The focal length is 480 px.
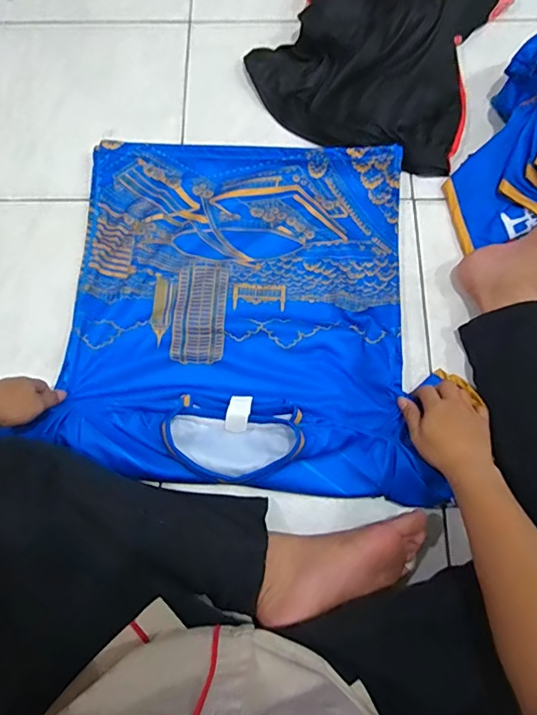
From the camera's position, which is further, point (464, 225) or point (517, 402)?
point (464, 225)

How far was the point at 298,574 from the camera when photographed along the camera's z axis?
0.602 metres

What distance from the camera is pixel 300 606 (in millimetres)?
590

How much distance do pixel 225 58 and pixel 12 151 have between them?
429 mm

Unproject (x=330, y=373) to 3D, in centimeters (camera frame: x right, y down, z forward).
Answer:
(9.2, 2.3, 72.2)

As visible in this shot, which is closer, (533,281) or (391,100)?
(533,281)

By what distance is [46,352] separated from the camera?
2.462 feet

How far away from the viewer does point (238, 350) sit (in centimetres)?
74.1

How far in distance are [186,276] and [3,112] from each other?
19.52 inches

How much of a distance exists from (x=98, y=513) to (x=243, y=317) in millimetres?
342

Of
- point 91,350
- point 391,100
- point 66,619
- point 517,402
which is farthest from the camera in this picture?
point 391,100

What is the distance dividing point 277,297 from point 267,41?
52.7 cm

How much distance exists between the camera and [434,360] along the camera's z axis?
0.732 metres

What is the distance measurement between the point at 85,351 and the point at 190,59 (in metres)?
0.594

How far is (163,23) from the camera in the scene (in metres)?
0.945

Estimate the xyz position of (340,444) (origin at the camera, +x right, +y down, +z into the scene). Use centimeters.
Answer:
(9.9, 11.9, 66.3)

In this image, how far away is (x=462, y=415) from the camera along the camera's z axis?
61.9 cm

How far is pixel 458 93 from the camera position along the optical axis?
86.4cm

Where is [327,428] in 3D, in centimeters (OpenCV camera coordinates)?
(8.0, 9.7, 66.3)

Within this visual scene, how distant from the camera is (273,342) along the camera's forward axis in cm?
74.2

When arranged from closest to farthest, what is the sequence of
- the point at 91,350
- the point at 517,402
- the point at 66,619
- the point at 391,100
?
the point at 66,619, the point at 517,402, the point at 91,350, the point at 391,100

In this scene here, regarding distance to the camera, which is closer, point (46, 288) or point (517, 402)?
point (517, 402)

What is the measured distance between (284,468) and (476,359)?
31.9cm
